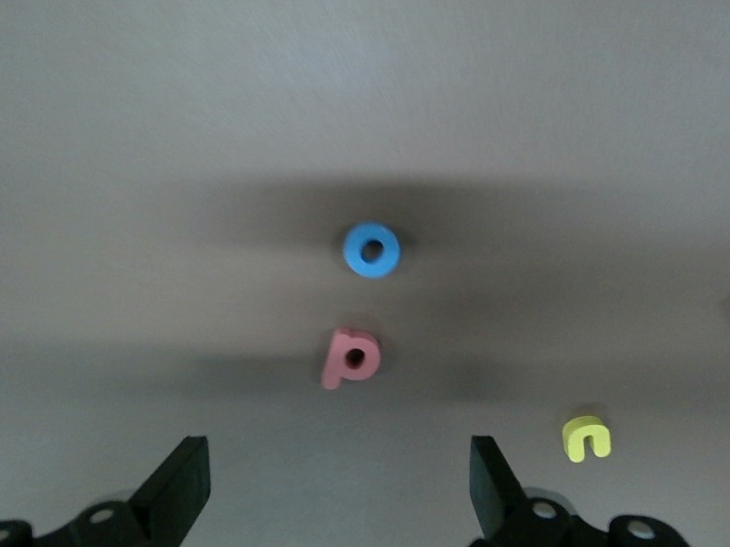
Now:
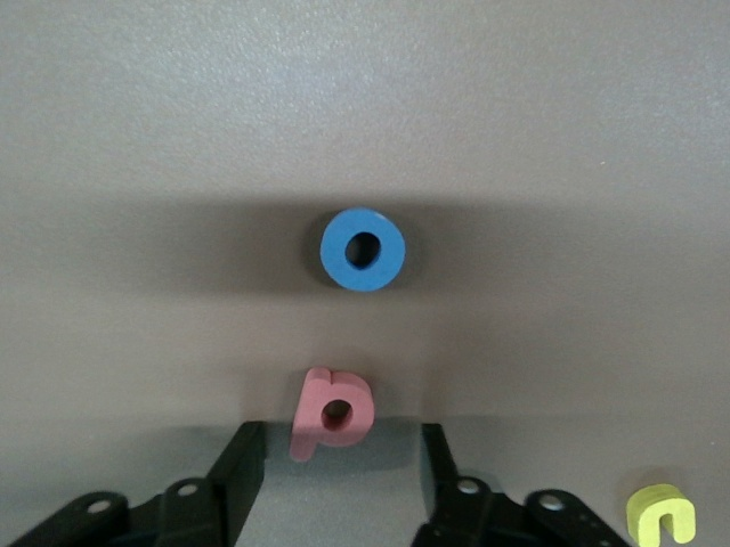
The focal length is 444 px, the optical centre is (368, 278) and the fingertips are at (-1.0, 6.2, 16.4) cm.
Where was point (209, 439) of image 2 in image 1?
[259, 366]
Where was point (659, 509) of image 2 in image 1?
[584, 432]
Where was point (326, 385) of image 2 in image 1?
[347, 338]
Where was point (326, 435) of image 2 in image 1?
[347, 372]
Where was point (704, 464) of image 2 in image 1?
[618, 402]
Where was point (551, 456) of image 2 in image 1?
[513, 392]
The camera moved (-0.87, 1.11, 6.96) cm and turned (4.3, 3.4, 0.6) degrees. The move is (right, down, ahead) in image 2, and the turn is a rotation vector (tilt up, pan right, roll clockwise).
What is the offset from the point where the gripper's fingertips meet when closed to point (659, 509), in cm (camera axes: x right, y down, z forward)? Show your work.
In image 1: (584, 432)
Lens distortion: small
With the camera's turn undone = (584, 432) rotated by (-4.3, -3.4, -0.6) degrees = (560, 463)
Parallax in x = 560 - 659 = -99 px
Pixels from centre = 560 - 368 = 192 px
Depth = (focal length * move right - pixels from centre * move ahead) / parallax = (444 * (-0.87) - 192 * 6.96) / (-99) = (-386.28 - 1336.32) / (-99) = -1722.6 / (-99) = 17.4 cm
Right of the camera: about 11.5 cm
Down from the camera: about 9.2 cm
Offset = (right, down, depth) - fingertips = (11.5, 9.2, 17.4) - (-1.0, 6.2, 16.4) = (12.5, 3.0, 1.0) cm
Is that point where the fingertips would close? no
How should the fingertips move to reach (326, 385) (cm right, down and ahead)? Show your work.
In image 1: (347, 338)
Lens distortion: small, but the shift is too small to rely on once the turn is undone
Depth by eye: about 14.6 cm
Right of the camera = (x - centre x) * depth / focal length = (326 - 368) * 14.6 / 444 = -1.4 cm
Down from the camera = (y - centre y) * depth / focal length = (385 - 278) * 14.6 / 444 = 3.5 cm
Offset = (right, down, depth) - fingertips = (-1.4, 3.5, 14.6) - (-1.0, 6.2, 16.4) = (-0.4, -2.7, -1.8) cm
Is that point where the fingertips would close? no
